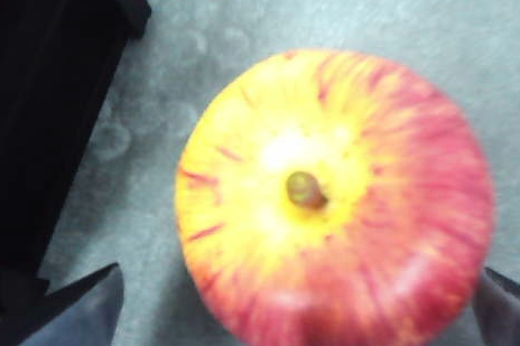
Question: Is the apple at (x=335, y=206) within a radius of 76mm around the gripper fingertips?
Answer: Yep

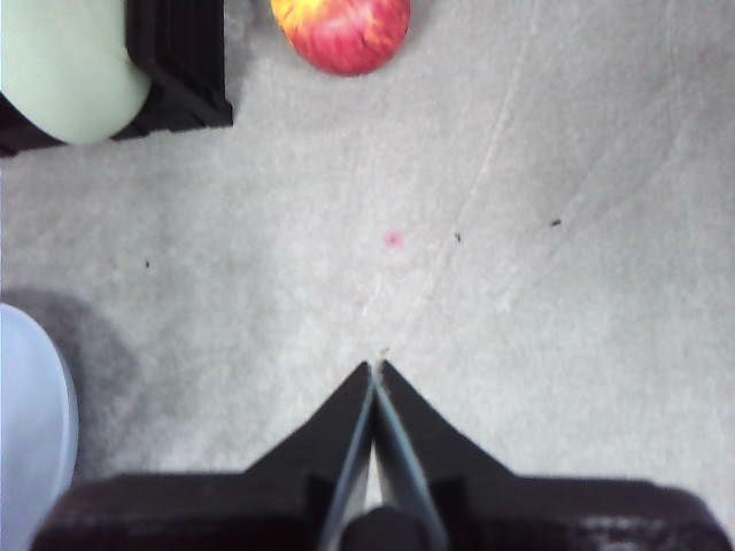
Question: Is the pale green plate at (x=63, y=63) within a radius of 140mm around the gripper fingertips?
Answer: Nope

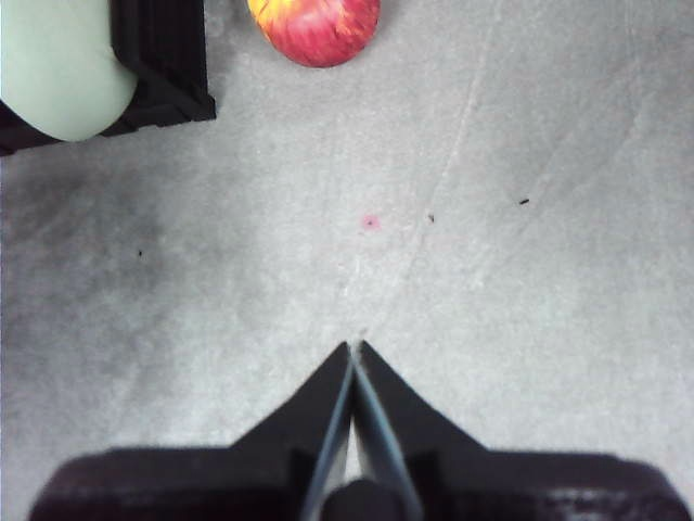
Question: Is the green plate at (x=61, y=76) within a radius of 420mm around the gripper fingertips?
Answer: Yep

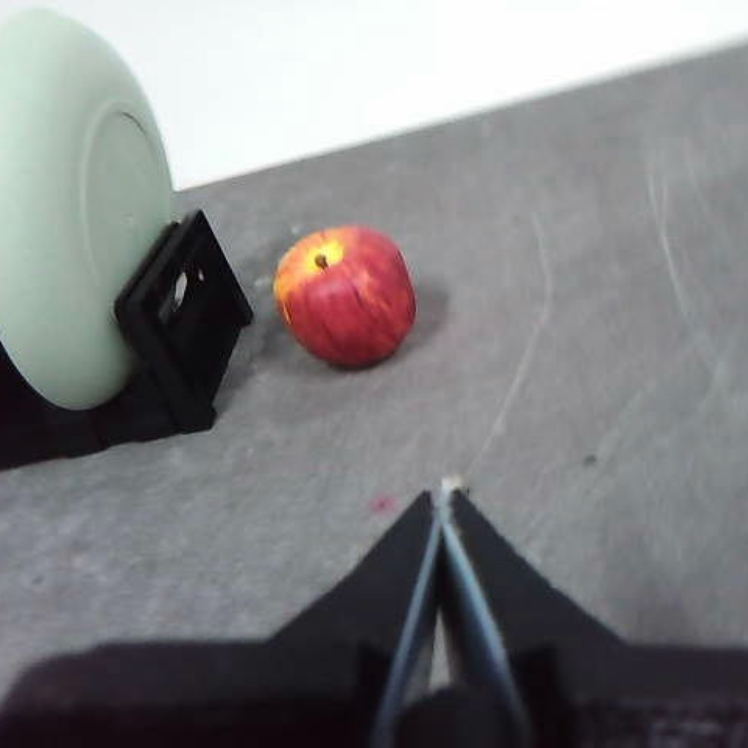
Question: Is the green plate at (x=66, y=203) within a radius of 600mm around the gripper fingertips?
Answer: Yep

